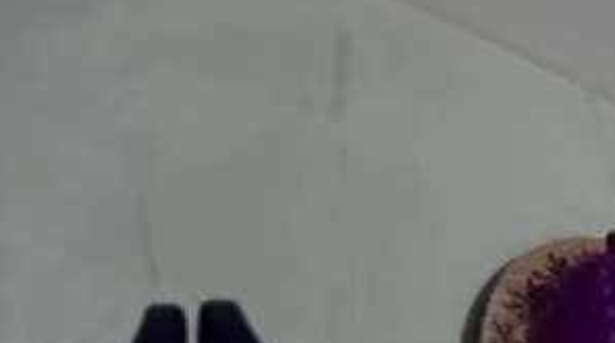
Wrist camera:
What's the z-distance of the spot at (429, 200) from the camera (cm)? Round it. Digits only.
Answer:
49
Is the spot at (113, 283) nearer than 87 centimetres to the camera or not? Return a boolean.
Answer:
True
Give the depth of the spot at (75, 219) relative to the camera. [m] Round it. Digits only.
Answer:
0.38
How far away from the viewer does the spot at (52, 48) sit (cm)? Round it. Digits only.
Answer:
47
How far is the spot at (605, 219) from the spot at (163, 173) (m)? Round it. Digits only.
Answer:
0.33
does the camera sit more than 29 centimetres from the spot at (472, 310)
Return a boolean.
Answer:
True
